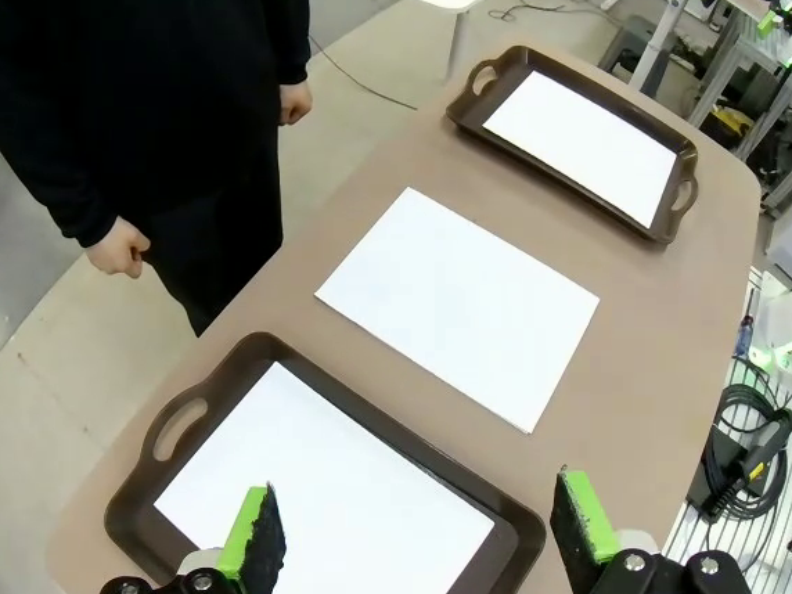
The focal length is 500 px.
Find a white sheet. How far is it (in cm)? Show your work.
Location: (488, 317)
Edge pixels: (361, 239), (565, 367)
Size in pixels = √((565 − 361)² + (367 − 239)²) = 241 px
Physical size ≈ 29.9 cm
Distance from the camera = focal length × physical size ÷ size in pixels = 500 × 29.9 ÷ 241 = 62.0 cm
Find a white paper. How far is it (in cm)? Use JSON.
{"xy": [382, 539], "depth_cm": 48.1}
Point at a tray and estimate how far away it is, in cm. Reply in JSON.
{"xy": [471, 107], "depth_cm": 73.4}
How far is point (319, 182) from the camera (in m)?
1.78
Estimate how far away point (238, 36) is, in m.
0.56
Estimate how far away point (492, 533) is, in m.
0.49
